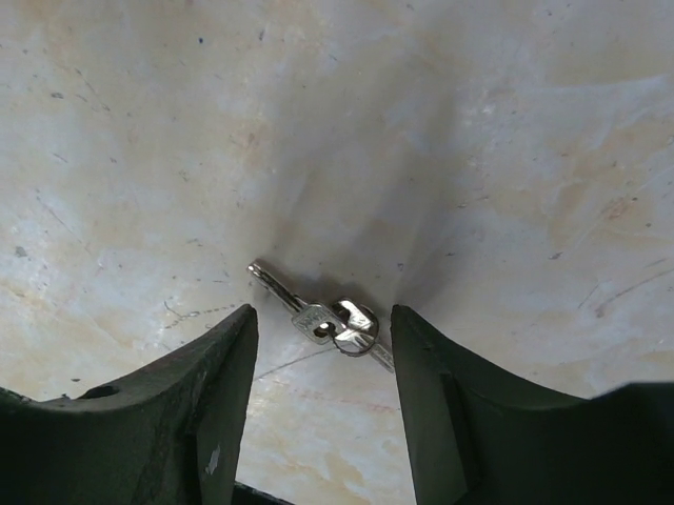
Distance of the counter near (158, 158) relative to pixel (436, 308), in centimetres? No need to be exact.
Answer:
Roughly 11 cm.
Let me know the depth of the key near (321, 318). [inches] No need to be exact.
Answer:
6 in, roughly.
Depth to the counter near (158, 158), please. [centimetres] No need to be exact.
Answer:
Somewhere near 13 cm.
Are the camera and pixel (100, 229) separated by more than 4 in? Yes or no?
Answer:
yes
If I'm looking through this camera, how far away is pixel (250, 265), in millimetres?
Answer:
Close to 146 mm.
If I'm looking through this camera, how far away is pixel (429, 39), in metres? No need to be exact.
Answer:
Its depth is about 0.11 m.
